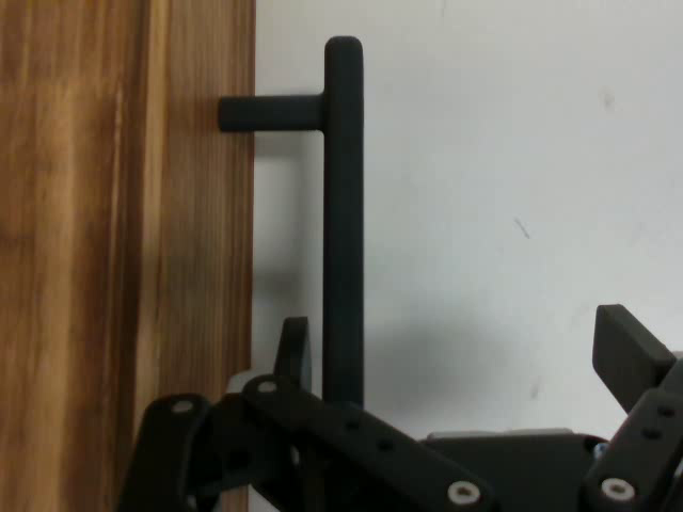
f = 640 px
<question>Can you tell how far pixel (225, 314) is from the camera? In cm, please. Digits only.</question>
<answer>25.2</answer>
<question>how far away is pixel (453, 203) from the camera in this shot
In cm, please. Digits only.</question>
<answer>29.5</answer>
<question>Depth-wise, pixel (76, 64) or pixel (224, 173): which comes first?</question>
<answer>pixel (76, 64)</answer>
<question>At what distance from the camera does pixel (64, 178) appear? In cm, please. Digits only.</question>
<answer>17.7</answer>
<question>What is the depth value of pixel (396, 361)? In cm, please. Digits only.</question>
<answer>28.9</answer>
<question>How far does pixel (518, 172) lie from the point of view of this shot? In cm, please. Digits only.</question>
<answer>29.3</answer>
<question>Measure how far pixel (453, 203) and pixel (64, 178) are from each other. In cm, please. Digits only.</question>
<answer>17.3</answer>
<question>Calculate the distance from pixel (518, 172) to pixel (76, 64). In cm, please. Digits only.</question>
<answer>19.1</answer>
